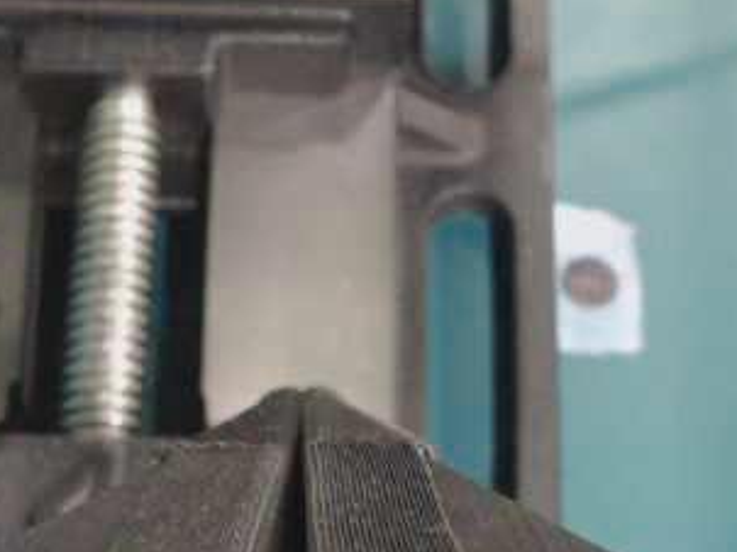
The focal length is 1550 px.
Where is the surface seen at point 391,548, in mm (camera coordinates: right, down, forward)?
(2, 18, 105)

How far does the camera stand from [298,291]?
27.2 centimetres

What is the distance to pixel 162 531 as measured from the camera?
11.1 cm

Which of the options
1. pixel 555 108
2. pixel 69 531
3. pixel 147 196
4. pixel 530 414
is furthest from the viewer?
pixel 555 108

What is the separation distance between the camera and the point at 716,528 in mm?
287

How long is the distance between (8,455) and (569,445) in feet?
0.357

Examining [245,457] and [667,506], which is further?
[667,506]

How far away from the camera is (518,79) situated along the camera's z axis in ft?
1.012

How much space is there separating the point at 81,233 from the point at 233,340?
1.25 inches

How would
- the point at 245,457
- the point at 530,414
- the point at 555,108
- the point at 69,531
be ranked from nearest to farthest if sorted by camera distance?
1. the point at 69,531
2. the point at 245,457
3. the point at 530,414
4. the point at 555,108

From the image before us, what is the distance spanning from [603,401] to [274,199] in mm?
74

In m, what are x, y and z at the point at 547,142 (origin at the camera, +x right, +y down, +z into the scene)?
(0.035, -0.026, 0.305)

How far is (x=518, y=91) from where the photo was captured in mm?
308

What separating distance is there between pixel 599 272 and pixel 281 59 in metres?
0.077

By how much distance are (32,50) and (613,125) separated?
0.118 m

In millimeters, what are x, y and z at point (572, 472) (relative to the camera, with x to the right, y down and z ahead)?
(38, 37, 289)

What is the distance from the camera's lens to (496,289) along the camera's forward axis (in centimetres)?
30.4

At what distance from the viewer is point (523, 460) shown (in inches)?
11.20

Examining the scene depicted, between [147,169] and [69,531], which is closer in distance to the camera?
[69,531]

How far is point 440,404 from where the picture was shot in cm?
29.3

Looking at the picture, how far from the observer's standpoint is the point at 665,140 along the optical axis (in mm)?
315

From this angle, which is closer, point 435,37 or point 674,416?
point 674,416

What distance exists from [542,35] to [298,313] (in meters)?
0.084
